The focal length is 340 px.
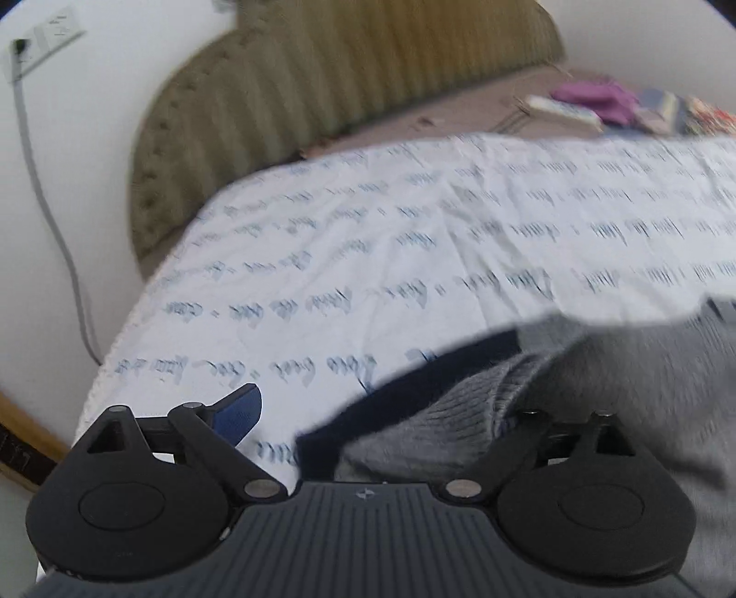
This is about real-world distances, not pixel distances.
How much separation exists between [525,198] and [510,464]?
0.320m

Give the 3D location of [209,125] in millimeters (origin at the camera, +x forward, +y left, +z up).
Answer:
(541, 295, 353)

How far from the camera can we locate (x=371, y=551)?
0.046m

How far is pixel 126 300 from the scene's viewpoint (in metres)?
0.603

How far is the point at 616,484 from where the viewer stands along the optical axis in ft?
0.168

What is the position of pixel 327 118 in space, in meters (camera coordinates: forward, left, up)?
(0.692, 0.083, 0.435)

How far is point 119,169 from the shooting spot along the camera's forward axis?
48.8cm

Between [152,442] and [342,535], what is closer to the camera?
[342,535]

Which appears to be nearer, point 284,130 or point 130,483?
point 130,483

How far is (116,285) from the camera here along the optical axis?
1.884 feet

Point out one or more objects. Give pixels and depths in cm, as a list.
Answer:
- bed (413,238): 31.1 cm
- green headboard (322,79): 63.5 cm

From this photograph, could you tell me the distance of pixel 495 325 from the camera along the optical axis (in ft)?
0.730

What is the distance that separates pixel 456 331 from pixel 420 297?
0.143 ft

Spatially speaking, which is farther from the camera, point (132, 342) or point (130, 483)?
point (132, 342)

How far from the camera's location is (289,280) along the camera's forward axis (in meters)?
0.313

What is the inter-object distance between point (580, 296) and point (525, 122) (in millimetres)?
583

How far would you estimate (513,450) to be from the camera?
0.072 m

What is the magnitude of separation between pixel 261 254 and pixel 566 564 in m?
0.361
